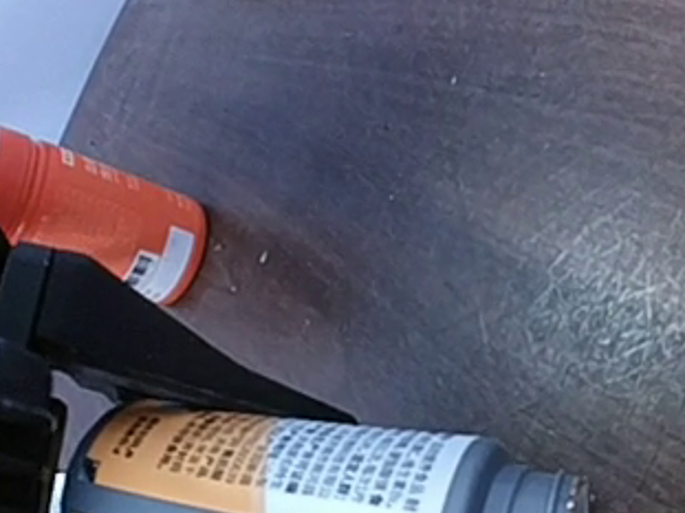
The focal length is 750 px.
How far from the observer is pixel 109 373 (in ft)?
0.481

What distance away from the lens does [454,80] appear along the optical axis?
25.1 cm

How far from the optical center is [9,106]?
1.975 ft

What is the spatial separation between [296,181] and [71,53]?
0.410 metres

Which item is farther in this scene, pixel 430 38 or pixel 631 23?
pixel 430 38

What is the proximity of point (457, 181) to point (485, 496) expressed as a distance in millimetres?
132

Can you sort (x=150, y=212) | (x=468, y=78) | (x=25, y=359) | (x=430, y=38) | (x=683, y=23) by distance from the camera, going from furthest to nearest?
(x=150, y=212) > (x=430, y=38) > (x=468, y=78) > (x=683, y=23) > (x=25, y=359)

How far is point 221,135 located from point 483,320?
20.2 centimetres

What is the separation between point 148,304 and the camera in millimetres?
154

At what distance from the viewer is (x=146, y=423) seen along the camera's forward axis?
0.150 m

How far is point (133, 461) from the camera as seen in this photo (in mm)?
143

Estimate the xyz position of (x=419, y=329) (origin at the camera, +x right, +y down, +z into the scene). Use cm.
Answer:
(2.4, 2.2, 22.8)

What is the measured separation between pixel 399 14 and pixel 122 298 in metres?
0.184

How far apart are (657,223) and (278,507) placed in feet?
0.382

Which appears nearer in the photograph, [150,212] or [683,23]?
[683,23]

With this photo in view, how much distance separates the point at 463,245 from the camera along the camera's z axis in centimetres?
22.4

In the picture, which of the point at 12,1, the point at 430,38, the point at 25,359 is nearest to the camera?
the point at 25,359

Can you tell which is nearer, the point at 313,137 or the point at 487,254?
the point at 487,254

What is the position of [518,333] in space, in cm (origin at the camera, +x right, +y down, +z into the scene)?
(4.8, 2.1, 19.9)

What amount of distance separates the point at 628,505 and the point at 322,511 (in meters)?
0.081

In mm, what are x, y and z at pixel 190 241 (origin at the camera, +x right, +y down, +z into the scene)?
(-69, -7, 336)

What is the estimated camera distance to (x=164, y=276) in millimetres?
332

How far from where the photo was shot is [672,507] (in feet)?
0.495
